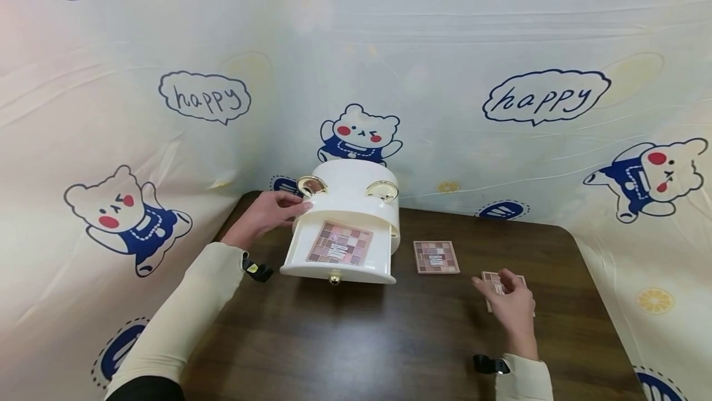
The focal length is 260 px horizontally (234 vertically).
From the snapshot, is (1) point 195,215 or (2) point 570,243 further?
(2) point 570,243

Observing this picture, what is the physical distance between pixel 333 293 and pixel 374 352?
0.16 m

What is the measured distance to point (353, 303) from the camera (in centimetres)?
61.0

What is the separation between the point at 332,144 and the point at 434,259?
1.371 feet

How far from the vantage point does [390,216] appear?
1.744 ft

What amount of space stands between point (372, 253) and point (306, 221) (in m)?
0.16

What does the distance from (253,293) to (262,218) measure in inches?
10.81

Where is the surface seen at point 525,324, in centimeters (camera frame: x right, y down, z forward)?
(26.7, 23.1, 43.6)

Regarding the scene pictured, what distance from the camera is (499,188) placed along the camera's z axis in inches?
27.00

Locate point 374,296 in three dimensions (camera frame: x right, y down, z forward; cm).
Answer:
(2.0, 25.4, 62.4)

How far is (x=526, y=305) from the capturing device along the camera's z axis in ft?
1.50

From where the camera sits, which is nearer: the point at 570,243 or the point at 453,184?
the point at 453,184

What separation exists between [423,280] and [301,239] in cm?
33.4

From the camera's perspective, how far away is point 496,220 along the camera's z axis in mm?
844

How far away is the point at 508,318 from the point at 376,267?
23.8cm

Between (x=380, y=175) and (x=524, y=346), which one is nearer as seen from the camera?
(x=524, y=346)

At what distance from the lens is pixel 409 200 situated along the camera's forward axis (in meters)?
0.78

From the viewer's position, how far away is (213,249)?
39.6 cm

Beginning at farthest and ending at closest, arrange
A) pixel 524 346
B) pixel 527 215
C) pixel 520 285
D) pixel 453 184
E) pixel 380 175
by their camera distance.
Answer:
pixel 527 215
pixel 453 184
pixel 380 175
pixel 520 285
pixel 524 346

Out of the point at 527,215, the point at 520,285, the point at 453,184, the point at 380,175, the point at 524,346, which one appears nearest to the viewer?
the point at 524,346

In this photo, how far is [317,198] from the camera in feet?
1.78

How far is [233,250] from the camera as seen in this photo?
0.41 meters

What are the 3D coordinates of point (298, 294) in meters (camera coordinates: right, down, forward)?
(-0.161, 0.248, 0.621)
